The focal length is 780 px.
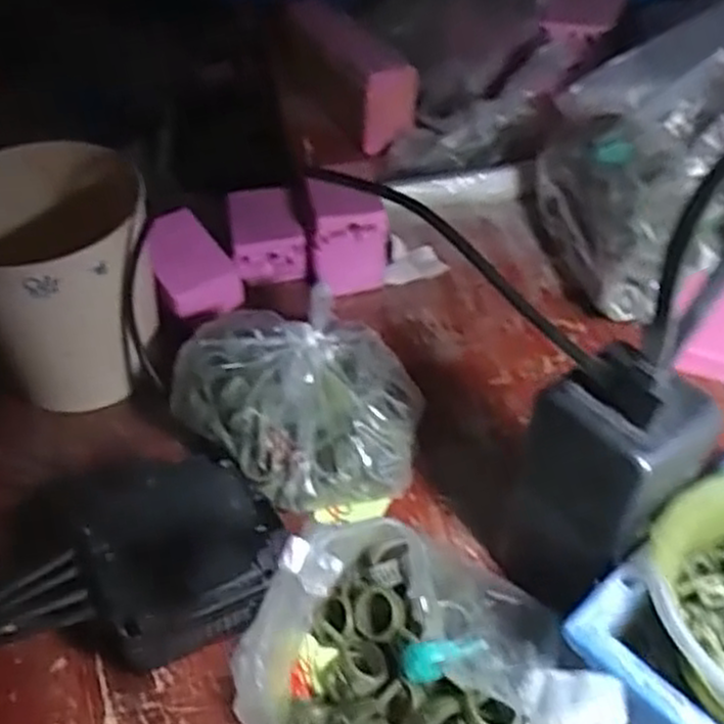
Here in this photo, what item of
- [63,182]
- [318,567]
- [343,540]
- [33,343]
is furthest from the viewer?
[63,182]

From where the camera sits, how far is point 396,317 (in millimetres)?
532

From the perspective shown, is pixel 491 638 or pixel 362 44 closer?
pixel 491 638

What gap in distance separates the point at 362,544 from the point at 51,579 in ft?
0.474

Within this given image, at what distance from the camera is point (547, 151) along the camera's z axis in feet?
1.845

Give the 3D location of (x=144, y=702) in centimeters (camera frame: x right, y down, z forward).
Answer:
(-10.0, 15.6, 34.6)

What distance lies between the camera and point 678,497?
1.051 feet

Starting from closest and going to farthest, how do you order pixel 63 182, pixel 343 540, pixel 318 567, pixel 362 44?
pixel 318 567 < pixel 343 540 < pixel 63 182 < pixel 362 44

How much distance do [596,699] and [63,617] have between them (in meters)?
0.224

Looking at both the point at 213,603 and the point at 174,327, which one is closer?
the point at 213,603

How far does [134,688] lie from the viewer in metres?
0.350

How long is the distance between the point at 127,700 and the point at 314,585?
14.0 cm

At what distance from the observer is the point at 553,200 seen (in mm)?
554

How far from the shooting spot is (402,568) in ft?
1.183

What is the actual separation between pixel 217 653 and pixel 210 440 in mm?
112

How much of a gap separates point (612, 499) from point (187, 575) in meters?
0.181

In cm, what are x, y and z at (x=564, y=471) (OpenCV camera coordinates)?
(8.1, 4.6, 32.6)

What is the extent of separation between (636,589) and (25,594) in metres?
0.262

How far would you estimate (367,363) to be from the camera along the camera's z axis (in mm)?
426

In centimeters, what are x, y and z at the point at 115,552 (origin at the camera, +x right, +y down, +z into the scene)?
(-11.3, 8.7, 34.5)

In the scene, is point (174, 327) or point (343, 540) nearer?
point (343, 540)

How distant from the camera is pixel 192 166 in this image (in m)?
1.615

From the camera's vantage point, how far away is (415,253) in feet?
1.867
